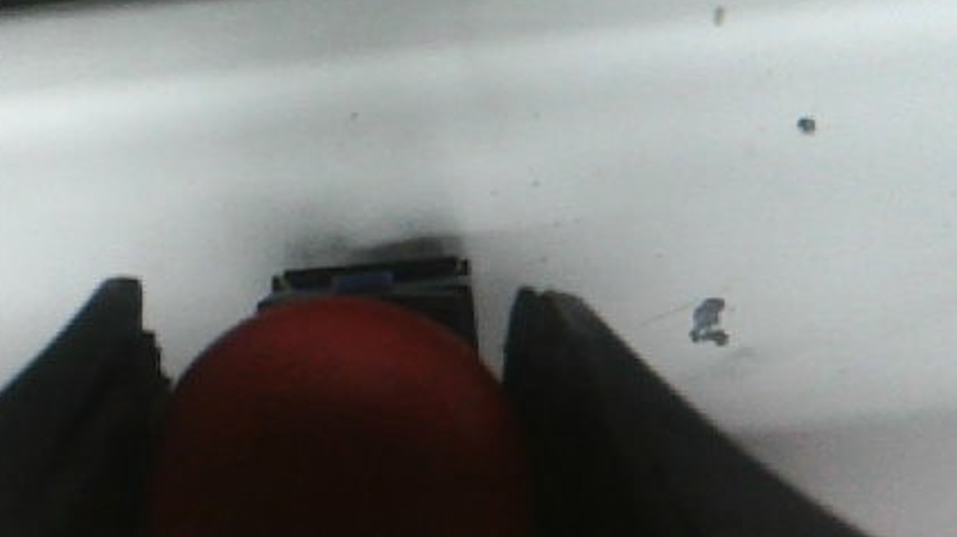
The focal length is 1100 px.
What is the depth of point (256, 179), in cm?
18.3
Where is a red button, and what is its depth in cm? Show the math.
Location: (341, 493)
Endpoints: (152, 480), (524, 480)
Size in the image = 524 - 152 = 372 px
True size ~ 3.5 cm
Depth = focal length * true size / size in the image = 1100 * 3.5 / 372 = 10.3 cm
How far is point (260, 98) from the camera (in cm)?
18.4
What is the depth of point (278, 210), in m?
0.182
